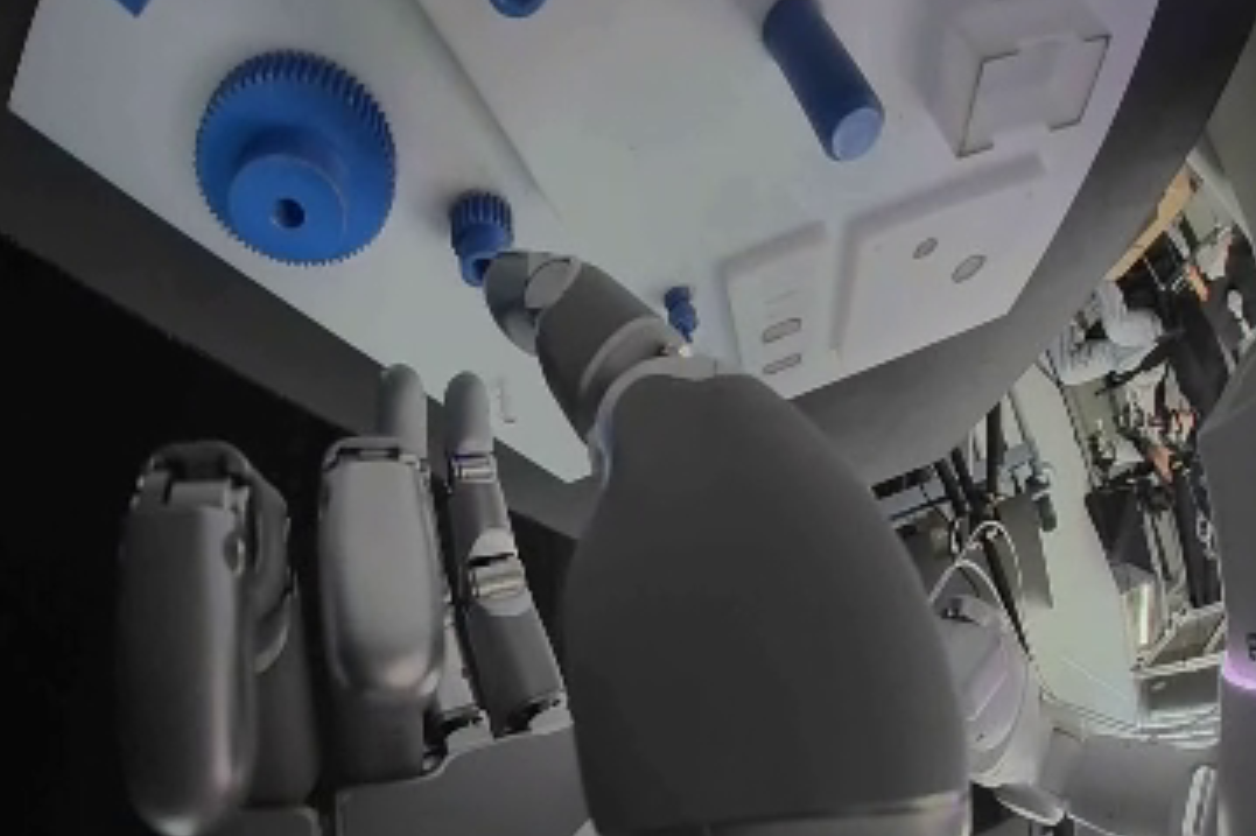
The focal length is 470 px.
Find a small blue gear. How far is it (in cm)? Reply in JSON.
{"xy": [292, 155], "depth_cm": 9.6}
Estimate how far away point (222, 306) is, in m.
0.161
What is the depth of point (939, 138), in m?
0.140
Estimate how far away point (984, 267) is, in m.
0.203
